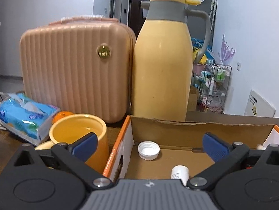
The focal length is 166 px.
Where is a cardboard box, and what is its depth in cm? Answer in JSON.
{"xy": [195, 129], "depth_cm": 30.6}
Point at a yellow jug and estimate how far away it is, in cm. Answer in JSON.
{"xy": [162, 69], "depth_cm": 33.0}
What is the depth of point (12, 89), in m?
2.497
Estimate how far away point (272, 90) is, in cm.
98.1
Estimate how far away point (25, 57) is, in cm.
32.7
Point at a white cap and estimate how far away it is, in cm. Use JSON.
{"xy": [148, 150], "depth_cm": 29.8}
